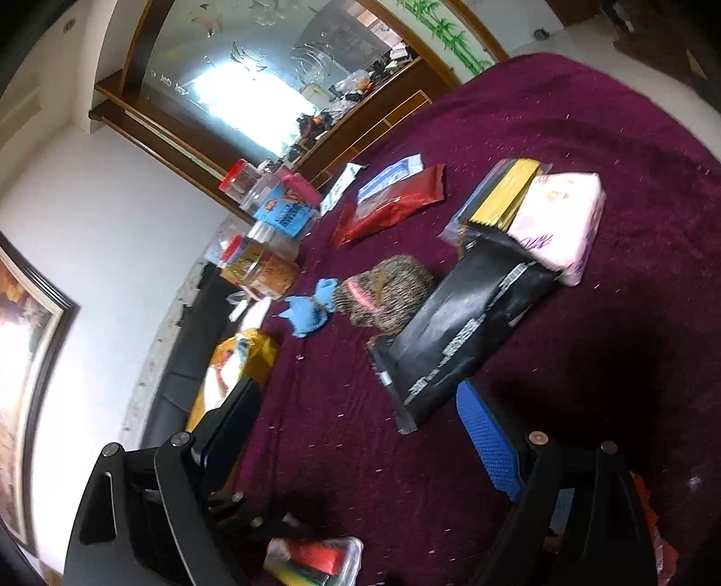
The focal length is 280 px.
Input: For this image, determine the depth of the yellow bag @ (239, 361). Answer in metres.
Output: 0.364 m
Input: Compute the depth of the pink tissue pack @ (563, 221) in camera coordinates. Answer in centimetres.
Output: 12.2 cm
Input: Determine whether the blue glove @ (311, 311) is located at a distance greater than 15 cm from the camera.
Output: Yep
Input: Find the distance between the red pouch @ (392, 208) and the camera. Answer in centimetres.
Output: 30.8 cm
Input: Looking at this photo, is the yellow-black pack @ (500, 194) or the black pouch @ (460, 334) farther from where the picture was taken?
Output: The yellow-black pack
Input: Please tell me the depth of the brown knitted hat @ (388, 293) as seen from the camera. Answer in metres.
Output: 0.193 m
